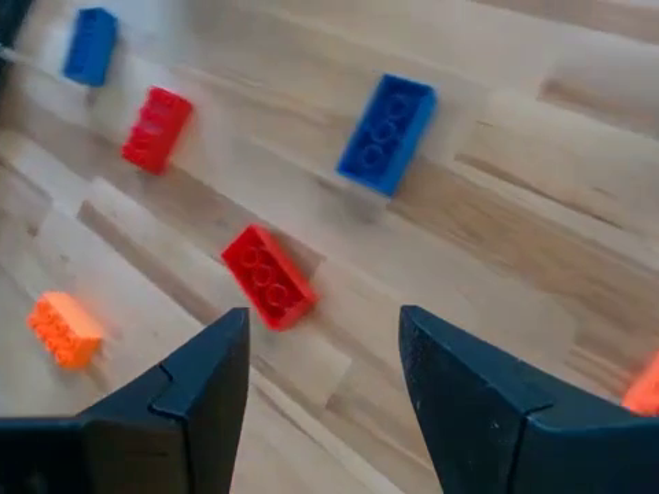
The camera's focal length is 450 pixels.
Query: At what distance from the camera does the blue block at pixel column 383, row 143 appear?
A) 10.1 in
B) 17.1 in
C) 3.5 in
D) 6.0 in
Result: A
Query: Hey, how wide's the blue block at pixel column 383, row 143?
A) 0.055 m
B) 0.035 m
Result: B
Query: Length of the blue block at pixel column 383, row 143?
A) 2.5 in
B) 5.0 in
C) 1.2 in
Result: A
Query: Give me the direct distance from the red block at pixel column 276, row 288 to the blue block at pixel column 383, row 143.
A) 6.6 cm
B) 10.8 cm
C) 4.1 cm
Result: B
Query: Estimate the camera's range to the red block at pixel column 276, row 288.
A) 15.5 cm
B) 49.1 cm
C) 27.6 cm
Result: C
